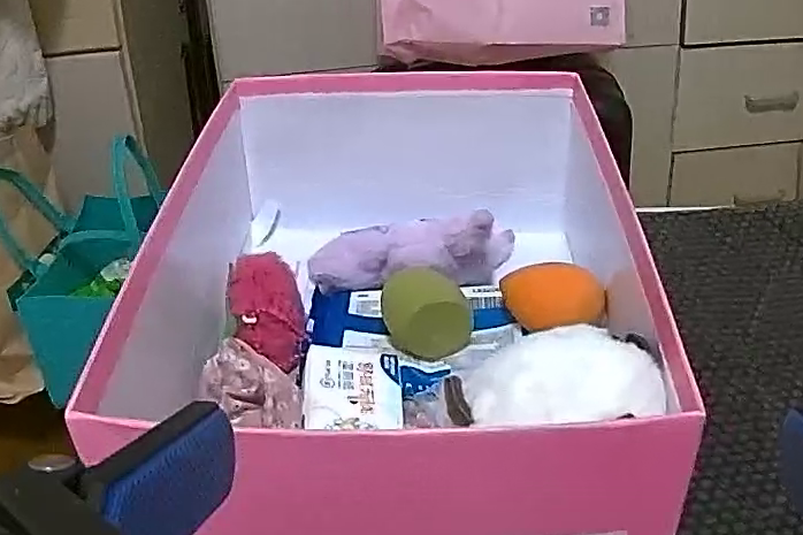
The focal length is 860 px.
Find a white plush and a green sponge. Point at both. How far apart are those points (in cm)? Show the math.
White plush: pixel (574, 374), depth ≈ 28.4 cm
Green sponge: pixel (427, 316), depth ≈ 40.6 cm
Gap in the image plane ≈ 5.9 cm
Depth gap = 40.6 − 28.4 = 12.2 cm
Straight-line distance = √(gap in the image plane² + depth gap²) = √(5.9² + 12.2²) = 13.6 cm
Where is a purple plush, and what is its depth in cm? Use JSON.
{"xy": [465, 250], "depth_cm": 43.3}
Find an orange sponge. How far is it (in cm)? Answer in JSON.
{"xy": [548, 296], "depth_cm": 41.1}
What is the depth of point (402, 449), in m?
0.251
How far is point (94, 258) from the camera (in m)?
1.116
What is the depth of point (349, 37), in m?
1.201
